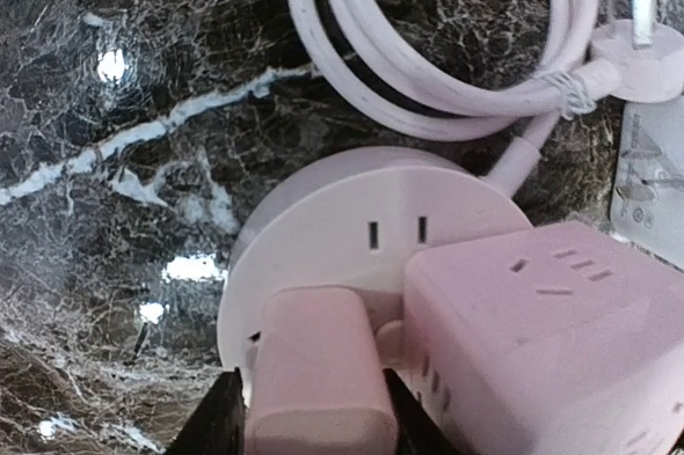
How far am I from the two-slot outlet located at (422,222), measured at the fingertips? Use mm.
Looks like 51 millimetres.

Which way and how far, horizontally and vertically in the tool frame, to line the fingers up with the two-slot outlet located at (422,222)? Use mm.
It's 26 millimetres to the right and 39 millimetres up in the gripper's frame.

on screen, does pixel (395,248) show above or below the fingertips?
In the photo, pixel (395,248) is above the fingertips.

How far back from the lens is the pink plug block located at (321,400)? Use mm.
59 millimetres from the camera.

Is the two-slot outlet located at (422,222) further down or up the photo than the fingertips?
In the photo, the two-slot outlet located at (422,222) appears further up.

